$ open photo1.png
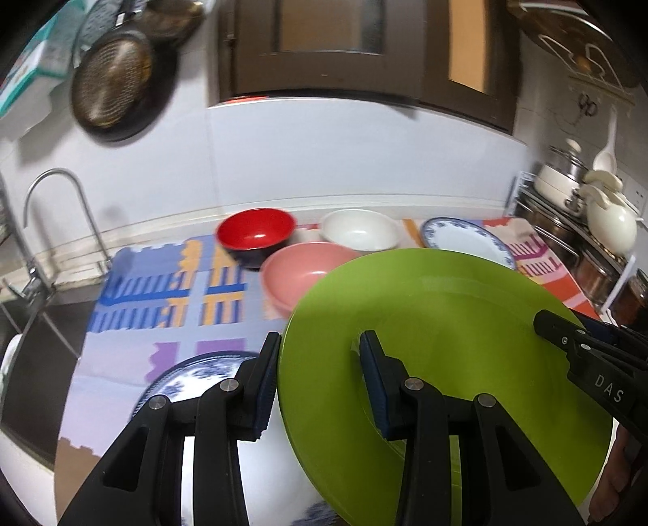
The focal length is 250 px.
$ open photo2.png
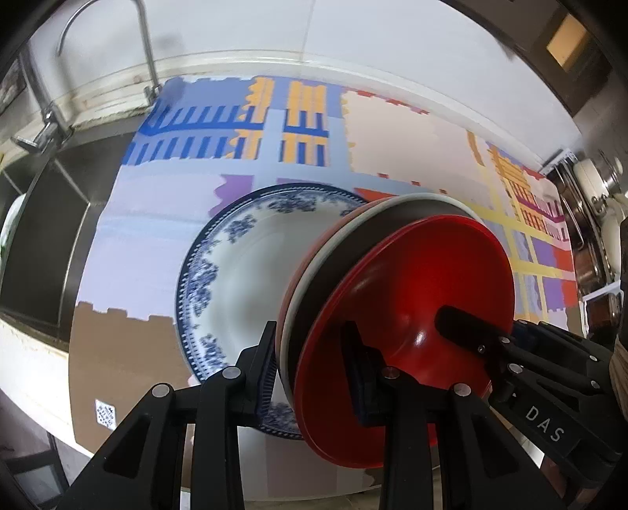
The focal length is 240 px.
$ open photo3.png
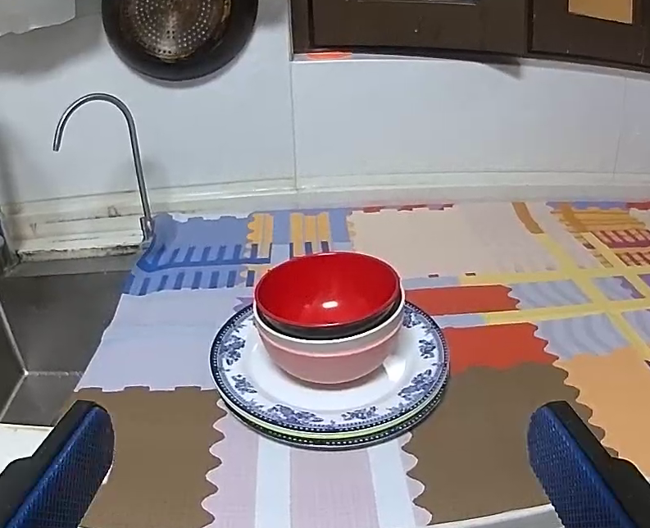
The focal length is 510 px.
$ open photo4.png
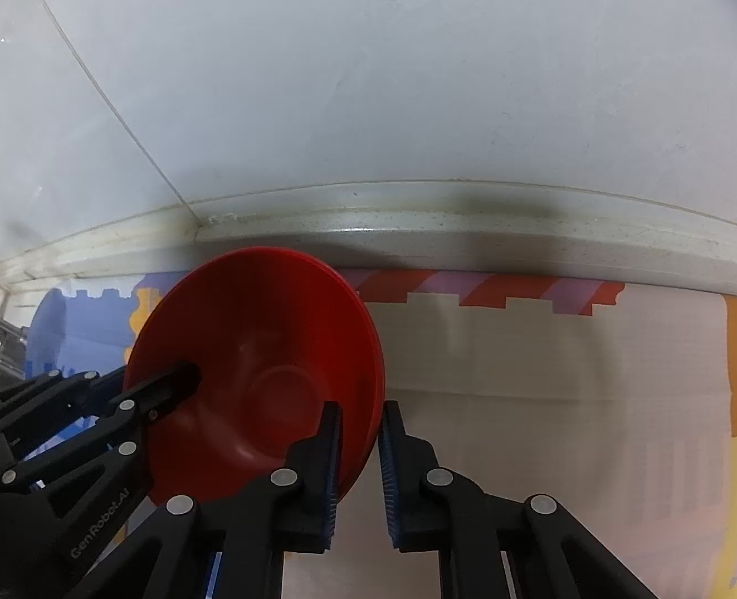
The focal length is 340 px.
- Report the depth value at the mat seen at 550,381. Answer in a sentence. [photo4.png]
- The z-distance from the camera to the mat seen at 550,381 is 0.150 metres.
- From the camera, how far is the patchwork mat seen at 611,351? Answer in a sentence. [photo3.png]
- The patchwork mat seen at 611,351 sits 0.464 metres from the camera.
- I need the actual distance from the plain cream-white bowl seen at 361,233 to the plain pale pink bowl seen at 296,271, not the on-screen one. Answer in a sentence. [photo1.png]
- The distance from the plain cream-white bowl seen at 361,233 to the plain pale pink bowl seen at 296,271 is 0.156 metres.
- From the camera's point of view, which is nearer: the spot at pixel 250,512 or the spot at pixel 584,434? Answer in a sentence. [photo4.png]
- Between the spot at pixel 250,512 and the spot at pixel 584,434, the lens is nearest to the spot at pixel 250,512.
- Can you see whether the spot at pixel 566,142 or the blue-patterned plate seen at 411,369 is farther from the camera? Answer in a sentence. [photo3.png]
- Of the spot at pixel 566,142 and the blue-patterned plate seen at 411,369, the more remote from the camera is the spot at pixel 566,142.
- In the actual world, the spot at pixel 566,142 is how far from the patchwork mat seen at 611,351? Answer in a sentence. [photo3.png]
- The vector from the spot at pixel 566,142 to the patchwork mat seen at 611,351 has a length of 0.448 metres.
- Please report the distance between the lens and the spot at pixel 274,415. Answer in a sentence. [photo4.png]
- Relative to the camera, the spot at pixel 274,415 sits at a depth of 0.157 metres.
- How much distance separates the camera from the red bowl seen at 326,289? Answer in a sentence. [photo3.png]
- The red bowl seen at 326,289 appears at a camera distance of 0.458 metres.
